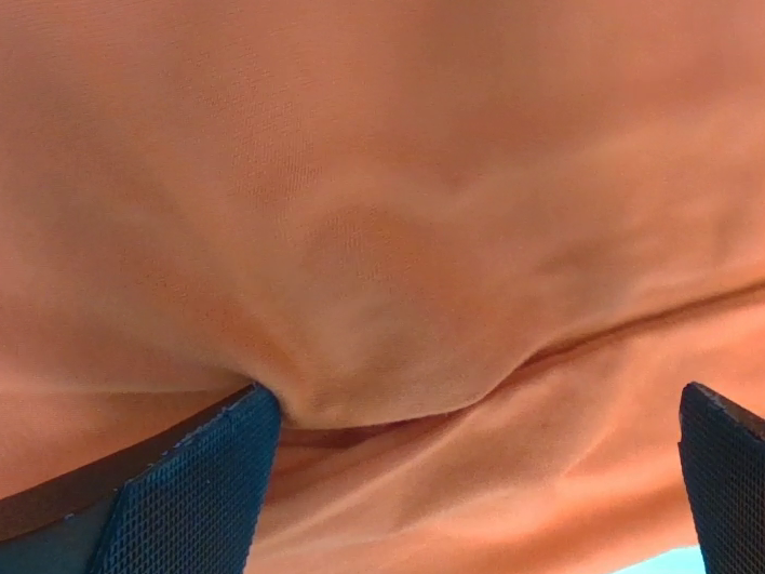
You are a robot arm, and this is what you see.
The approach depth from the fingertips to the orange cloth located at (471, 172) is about 2.6 cm.
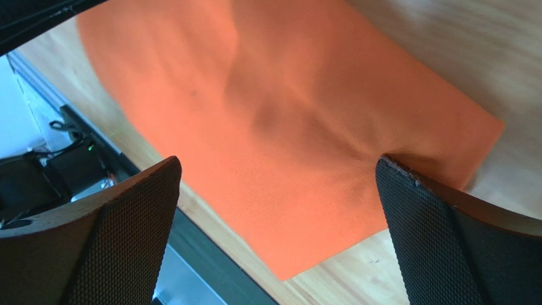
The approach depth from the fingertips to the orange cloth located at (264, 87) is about 4.7 cm.
